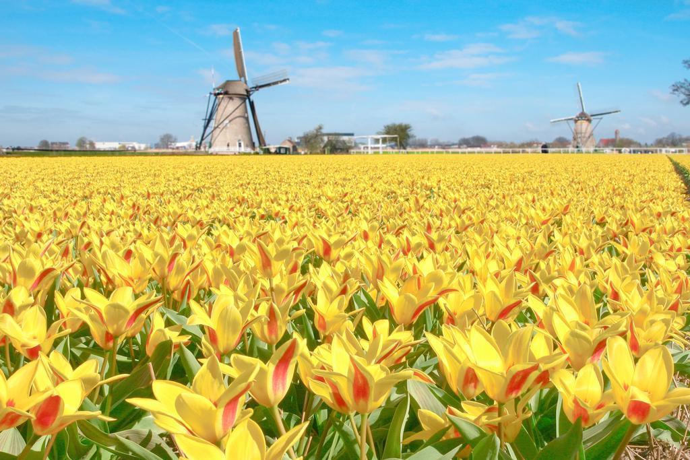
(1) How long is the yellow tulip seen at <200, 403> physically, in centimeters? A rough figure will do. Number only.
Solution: 9
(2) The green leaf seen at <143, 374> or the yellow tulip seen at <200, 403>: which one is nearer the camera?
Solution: yellow tulip
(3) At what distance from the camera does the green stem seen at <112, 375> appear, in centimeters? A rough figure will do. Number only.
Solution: 72
